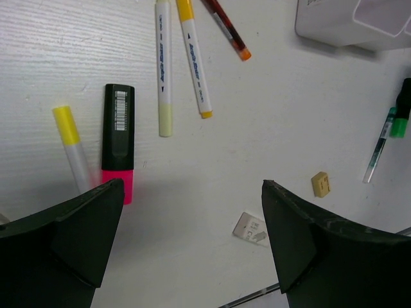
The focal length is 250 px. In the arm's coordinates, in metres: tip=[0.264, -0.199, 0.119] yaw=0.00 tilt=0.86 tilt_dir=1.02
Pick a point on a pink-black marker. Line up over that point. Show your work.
Pink-black marker: pixel (118, 144)
Going straight down, the gripper lands at: (137, 157)
Offset right in the image ~ -0.020 m
Offset up in the image ~ 0.015 m
Image right, in the arm's axes = (cos(yaw), sin(yaw)) = (cos(0.00), sin(0.00)) = (1.000, 0.000)
Image up, in the arm's axes = (-sin(yaw), cos(yaw)) = (0.000, 1.000)
Move = offset right * image right + offset up * image up = -0.020 * (1.000, 0.000) + 0.015 * (0.000, 1.000) = (-0.020, 0.015) m
Target = tip + move = (0.264, -0.199) + (-0.020, 0.015) = (0.244, -0.184) m
Distance to move = sqrt((-0.020)**2 + 0.015**2) = 0.025 m
Already lined up (within 0.02 m)? 0.025 >= 0.02, so no
